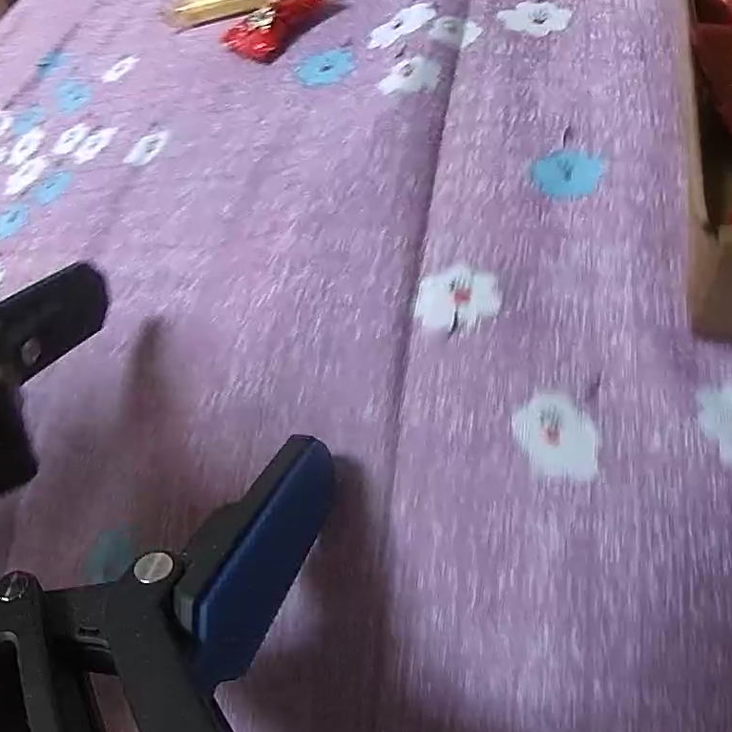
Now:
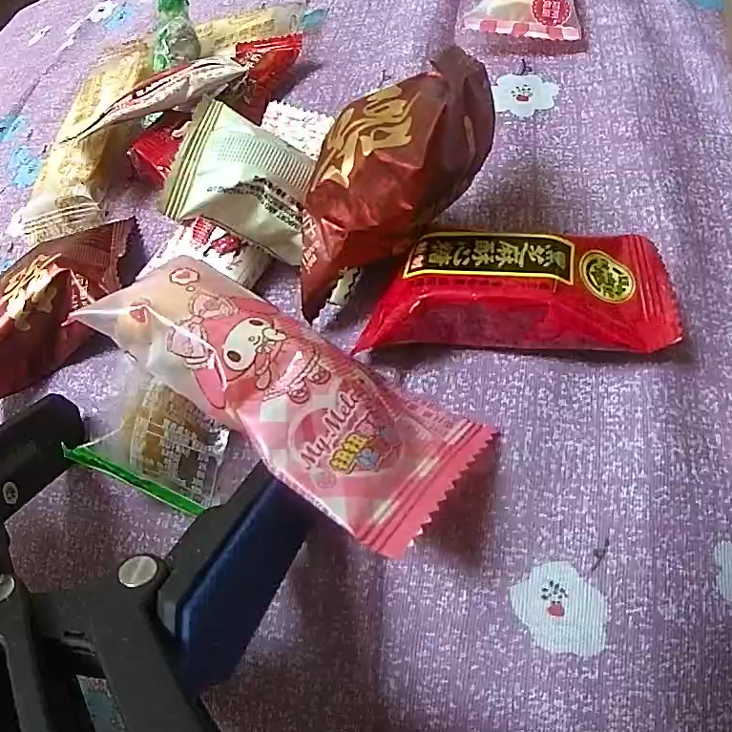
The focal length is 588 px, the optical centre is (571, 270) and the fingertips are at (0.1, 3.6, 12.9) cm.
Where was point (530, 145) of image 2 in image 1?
[543, 58]
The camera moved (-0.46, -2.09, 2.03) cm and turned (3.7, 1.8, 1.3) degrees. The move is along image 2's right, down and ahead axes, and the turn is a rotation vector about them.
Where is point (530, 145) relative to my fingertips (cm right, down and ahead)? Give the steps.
Match in image 1: (543, 58)
Lens distortion: too large to triangulate
Estimated depth ≈ 16.8 cm
Right of the camera = (x − centre x) × depth / focal length = (530 − 571) × 16.8 / 588 = -1.2 cm
Down from the camera = (y − centre y) × depth / focal length = (145 − 270) × 16.8 / 588 = -3.6 cm
Offset = (right, down, depth) − fingertips = (-1.2, -3.6, 16.8) − (0.1, 3.6, 12.9) = (-1.3, -7.2, 3.9) cm
Would closing now pinch that exact spot? no
